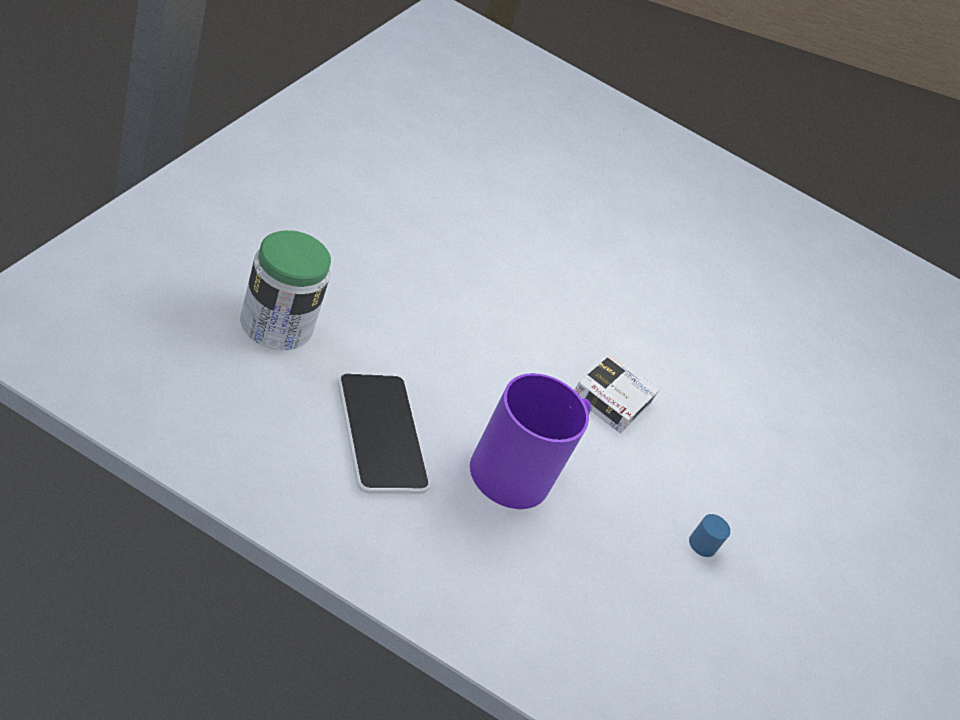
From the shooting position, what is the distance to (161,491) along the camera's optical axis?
104.7cm

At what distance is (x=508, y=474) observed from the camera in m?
1.124

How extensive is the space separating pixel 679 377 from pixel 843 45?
363.3 cm

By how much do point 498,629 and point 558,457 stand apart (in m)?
0.177

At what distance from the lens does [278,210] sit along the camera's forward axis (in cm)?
136.7

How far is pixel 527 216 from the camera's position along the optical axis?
152.5cm

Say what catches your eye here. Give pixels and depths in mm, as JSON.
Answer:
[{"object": "jar", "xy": [285, 290], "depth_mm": 1140}, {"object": "phone", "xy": [382, 434], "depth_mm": 1159}]

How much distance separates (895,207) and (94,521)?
2.933 m

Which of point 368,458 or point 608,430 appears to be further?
point 608,430

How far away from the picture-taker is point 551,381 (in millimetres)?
1148

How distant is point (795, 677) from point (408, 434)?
1.511ft

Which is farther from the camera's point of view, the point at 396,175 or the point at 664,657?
the point at 396,175

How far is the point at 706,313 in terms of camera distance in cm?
150.1

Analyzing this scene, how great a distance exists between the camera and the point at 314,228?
1.365 meters

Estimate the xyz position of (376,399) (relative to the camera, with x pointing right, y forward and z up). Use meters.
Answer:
(-0.110, 1.190, -0.042)

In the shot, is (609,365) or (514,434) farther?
(609,365)

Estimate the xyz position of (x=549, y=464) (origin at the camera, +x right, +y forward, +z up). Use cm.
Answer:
(6.9, 111.0, -10.3)

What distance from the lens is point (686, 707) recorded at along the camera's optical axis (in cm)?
105.5
